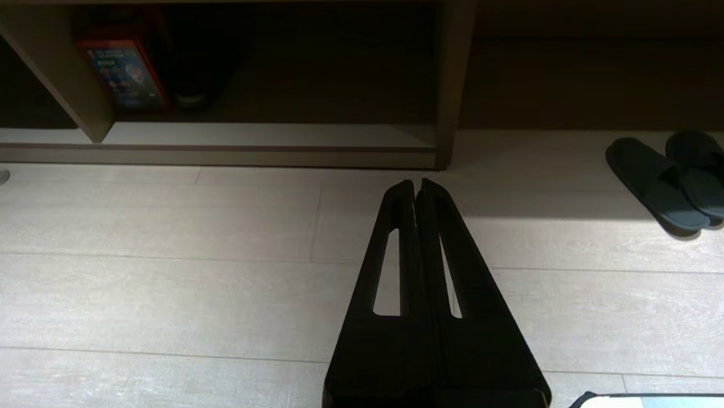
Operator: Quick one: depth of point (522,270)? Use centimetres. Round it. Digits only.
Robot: 81
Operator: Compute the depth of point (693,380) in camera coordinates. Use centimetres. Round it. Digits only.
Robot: 67
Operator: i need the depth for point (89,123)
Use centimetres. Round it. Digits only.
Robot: 96
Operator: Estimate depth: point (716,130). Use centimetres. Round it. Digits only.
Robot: 97
